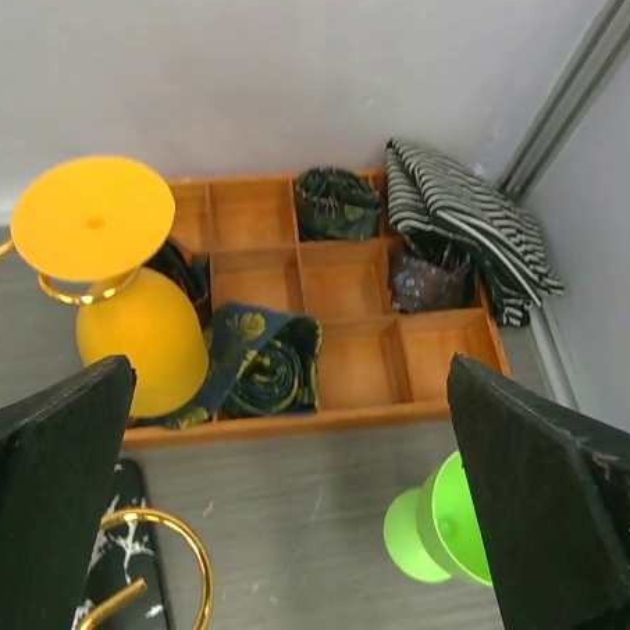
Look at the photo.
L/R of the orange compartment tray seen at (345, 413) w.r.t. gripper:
right
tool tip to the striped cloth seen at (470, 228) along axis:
0.280 meters
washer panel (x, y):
not in view
